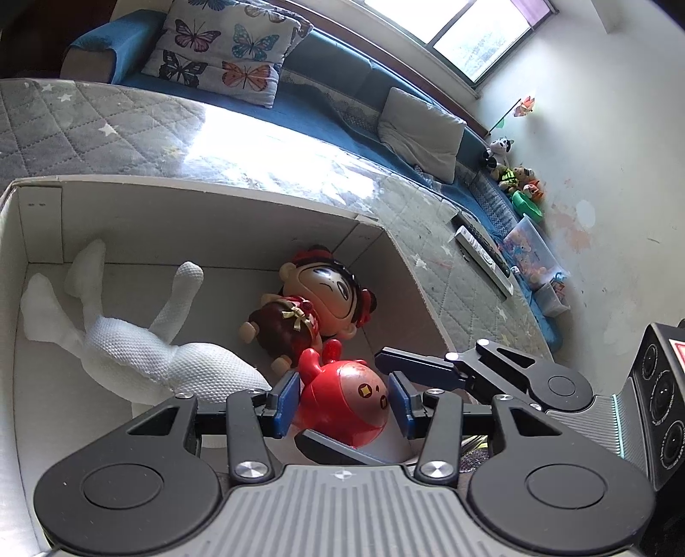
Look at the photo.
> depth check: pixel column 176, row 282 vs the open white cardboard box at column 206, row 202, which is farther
The open white cardboard box at column 206, row 202
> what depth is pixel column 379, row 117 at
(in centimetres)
Approx. 165.1 cm
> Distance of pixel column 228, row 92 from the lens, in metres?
Approx. 1.039 m
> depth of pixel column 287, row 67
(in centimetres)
Approx. 129.2 cm
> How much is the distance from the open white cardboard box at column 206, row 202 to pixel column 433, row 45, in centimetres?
Approx. 285.5 cm
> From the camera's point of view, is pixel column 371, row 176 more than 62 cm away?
No
